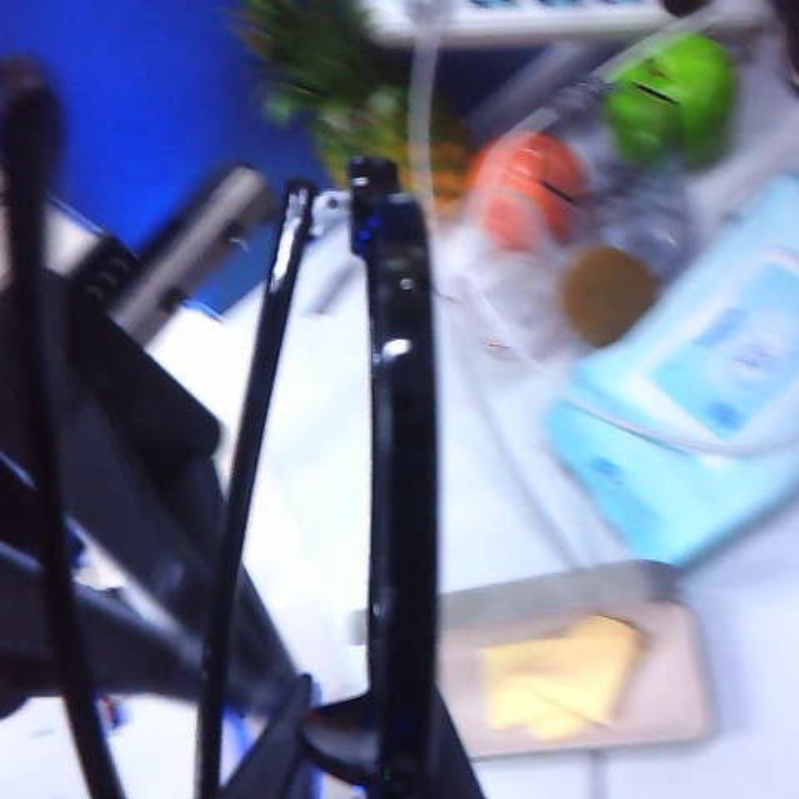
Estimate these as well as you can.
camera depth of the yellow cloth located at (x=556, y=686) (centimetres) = 39.1
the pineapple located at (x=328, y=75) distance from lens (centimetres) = 47.2
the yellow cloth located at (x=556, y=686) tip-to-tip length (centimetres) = 8.5
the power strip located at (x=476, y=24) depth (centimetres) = 47.0
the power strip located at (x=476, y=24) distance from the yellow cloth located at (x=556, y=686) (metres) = 0.389
